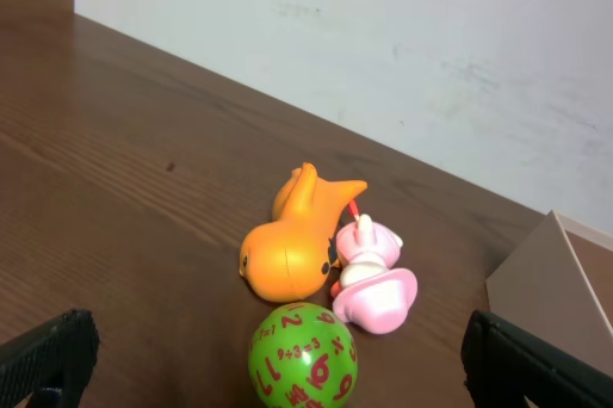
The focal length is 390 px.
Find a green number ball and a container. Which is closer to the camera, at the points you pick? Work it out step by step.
Green number ball: at (304, 354), depth ≈ 21.2 cm
Container: at (569, 290), depth ≈ 27.8 cm
Depths: 21.2 < 27.8
Answer: green number ball
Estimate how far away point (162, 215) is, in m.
0.35
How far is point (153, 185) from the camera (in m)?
0.38
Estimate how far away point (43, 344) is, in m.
0.08
